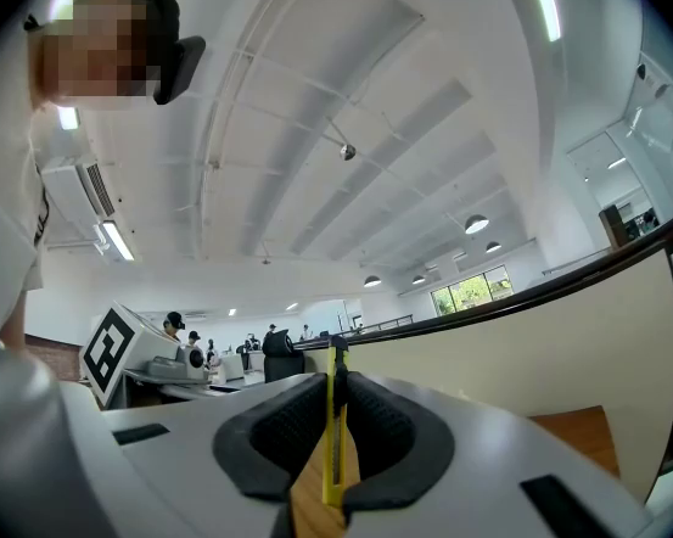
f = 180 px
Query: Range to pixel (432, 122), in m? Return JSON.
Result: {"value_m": 2.320}
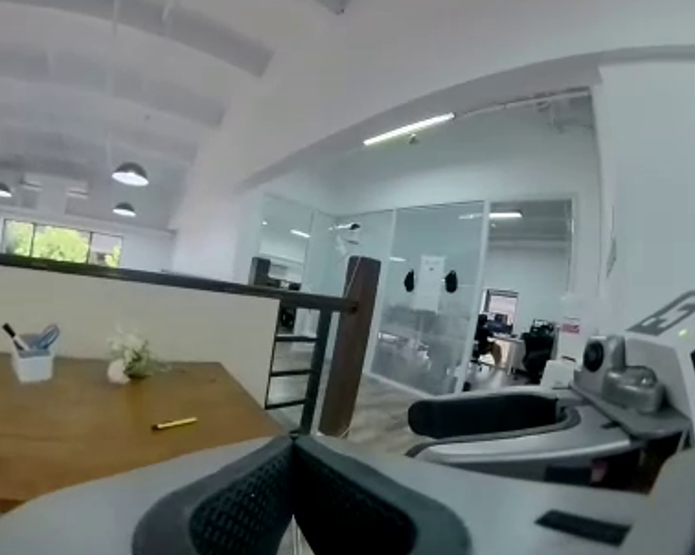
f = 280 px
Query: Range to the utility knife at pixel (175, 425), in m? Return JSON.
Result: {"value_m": 0.430}
